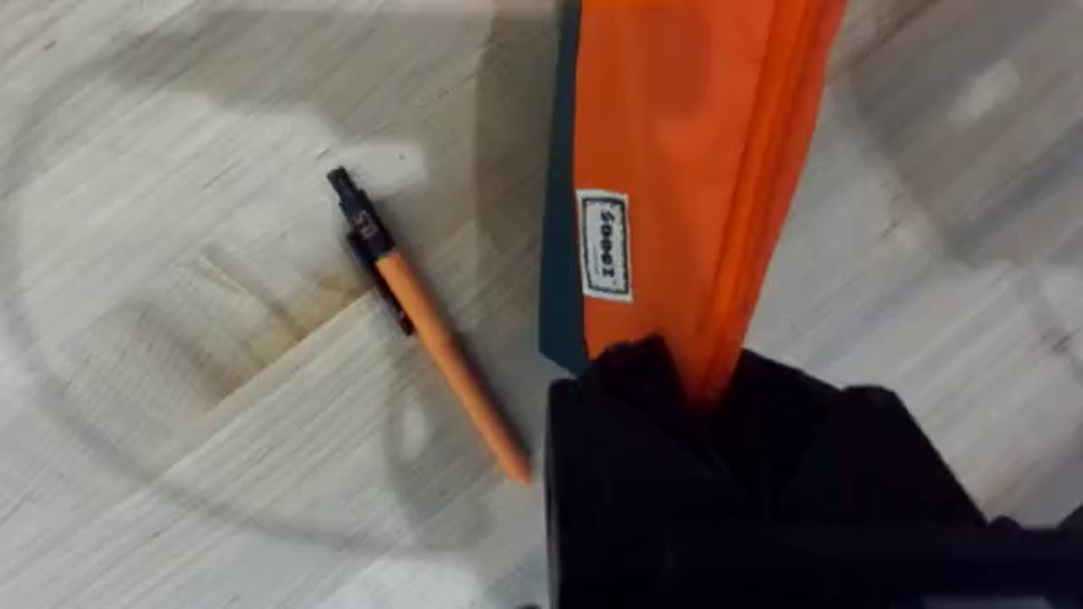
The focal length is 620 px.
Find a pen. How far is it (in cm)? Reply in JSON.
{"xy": [374, 247], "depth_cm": 21.7}
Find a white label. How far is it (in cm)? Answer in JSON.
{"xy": [603, 205], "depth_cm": 20.0}
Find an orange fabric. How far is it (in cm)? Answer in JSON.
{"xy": [701, 68], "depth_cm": 16.5}
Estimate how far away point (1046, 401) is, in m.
0.34
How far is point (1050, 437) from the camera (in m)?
0.35
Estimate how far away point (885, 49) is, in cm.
26.2
